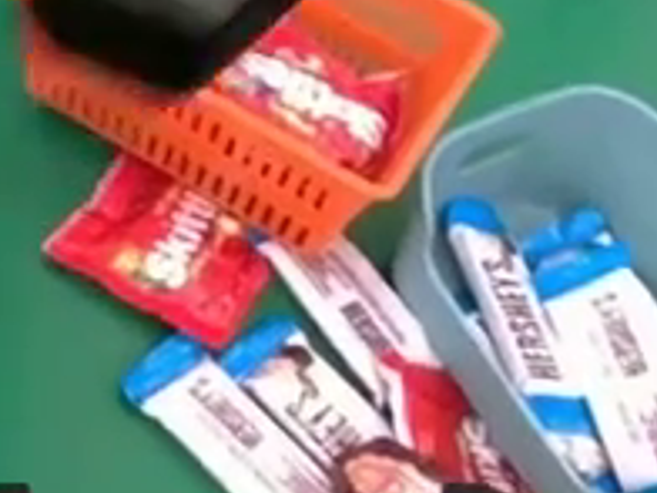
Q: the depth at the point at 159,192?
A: approx. 15.9 inches
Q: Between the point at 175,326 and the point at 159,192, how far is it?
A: approx. 2.3 inches
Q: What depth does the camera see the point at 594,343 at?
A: approx. 15.7 inches
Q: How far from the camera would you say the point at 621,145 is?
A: approx. 16.9 inches
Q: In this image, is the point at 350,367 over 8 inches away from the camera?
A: yes
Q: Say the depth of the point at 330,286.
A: approx. 15.8 inches
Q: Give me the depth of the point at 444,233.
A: approx. 16.7 inches
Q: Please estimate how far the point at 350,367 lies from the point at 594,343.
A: approx. 3.3 inches
